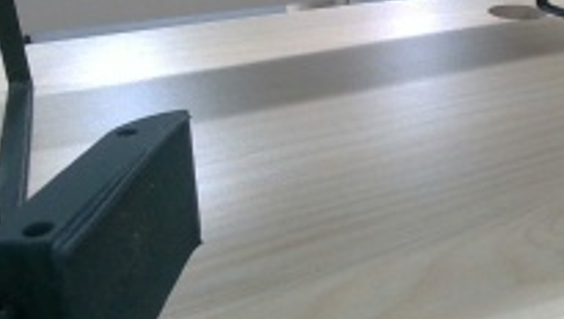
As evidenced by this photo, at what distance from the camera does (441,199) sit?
0.982ft

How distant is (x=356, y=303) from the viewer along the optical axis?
0.240m

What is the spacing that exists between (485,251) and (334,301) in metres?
0.073

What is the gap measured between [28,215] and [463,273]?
0.210m

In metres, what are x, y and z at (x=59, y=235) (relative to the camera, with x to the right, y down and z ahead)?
(-0.023, 0.008, 0.069)

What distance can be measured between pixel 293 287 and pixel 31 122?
0.243m

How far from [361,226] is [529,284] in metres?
0.081

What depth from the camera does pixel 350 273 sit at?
25.7cm

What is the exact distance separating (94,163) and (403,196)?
0.236 meters

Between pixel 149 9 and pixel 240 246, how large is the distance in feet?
3.964

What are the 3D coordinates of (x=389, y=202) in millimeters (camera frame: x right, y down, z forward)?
(55, 22, 302)

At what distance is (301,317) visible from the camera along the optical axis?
0.237m

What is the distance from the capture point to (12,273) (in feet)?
0.227

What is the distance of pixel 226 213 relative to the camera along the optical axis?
304 millimetres

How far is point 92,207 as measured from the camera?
75mm

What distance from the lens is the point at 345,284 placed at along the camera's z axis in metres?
0.251

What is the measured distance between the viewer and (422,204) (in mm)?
296

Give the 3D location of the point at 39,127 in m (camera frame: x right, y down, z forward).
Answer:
(-0.149, -0.021, 0.405)
